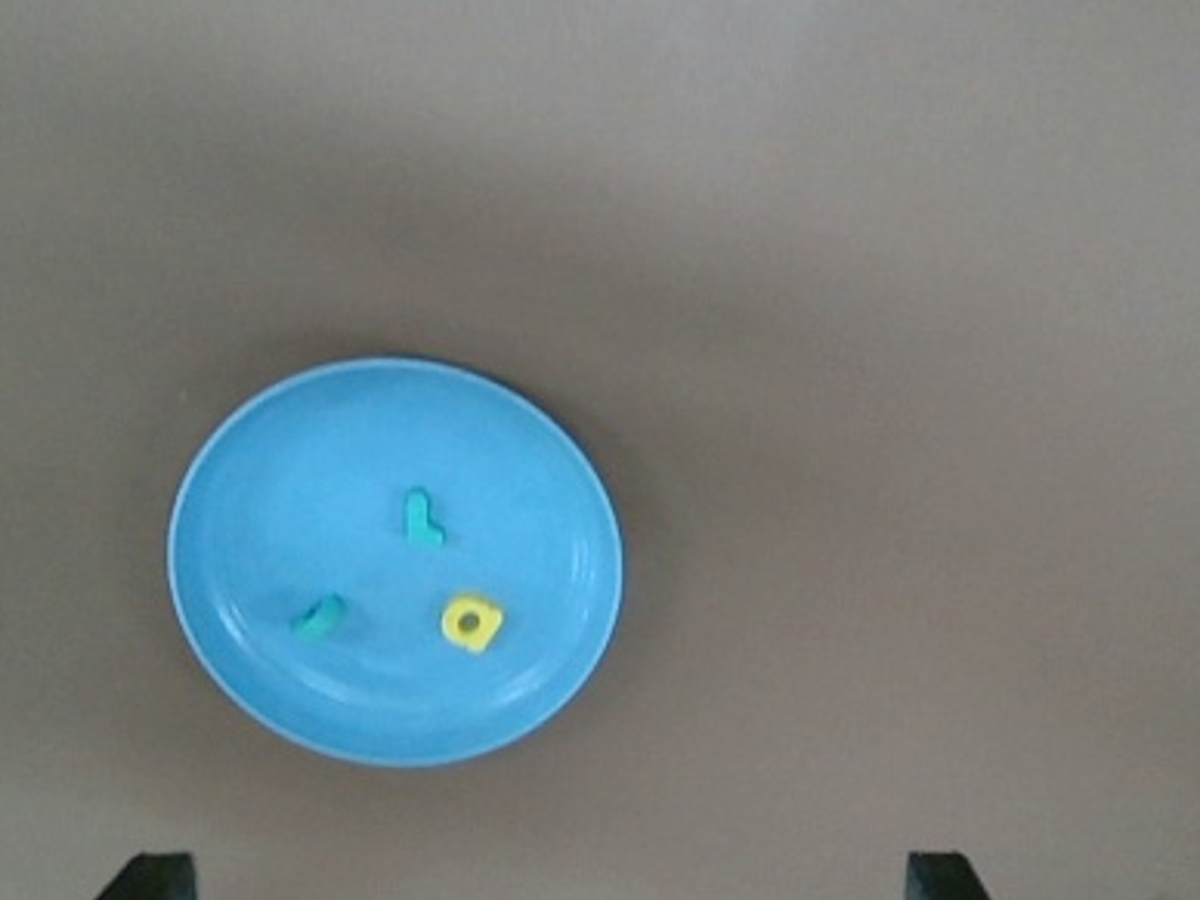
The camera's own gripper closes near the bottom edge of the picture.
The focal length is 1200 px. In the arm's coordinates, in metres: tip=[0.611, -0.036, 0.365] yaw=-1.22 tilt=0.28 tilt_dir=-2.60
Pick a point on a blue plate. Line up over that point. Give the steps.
Blue plate: at (369, 496)
Going straight down, the gripper lands at: (555, 261)
Error right in the picture ≈ -0.088 m
Error up in the picture ≈ -0.103 m
Picture right, in the arm's axes = (cos(yaw), sin(yaw)) = (cos(-1.22), sin(-1.22)) = (0.344, -0.939)
Picture up, in the arm's axes = (-sin(yaw), cos(yaw)) = (0.939, 0.344)
Move = error right · picture right + error up · picture up = -0.088 · (0.344, -0.939) + (-0.103) · (0.939, 0.344) = (-0.127, 0.047) m
New position = tip + move = (0.611, -0.036) + (-0.127, 0.047) = (0.484, 0.011) m
Distance to move = √((-0.127)² + 0.047²) = 0.135 m
Lined up already (within 0.02 m)? 0.135 ≥ 0.02, so no
